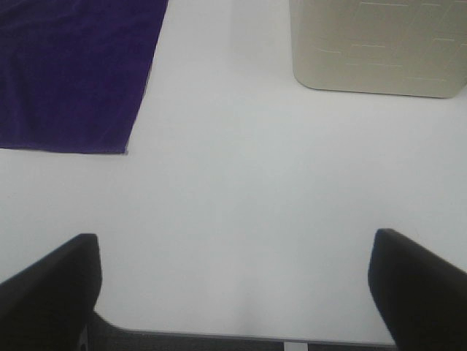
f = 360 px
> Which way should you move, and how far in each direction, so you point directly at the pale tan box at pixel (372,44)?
right by 154mm / up by 50mm
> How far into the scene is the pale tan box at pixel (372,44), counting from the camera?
392mm
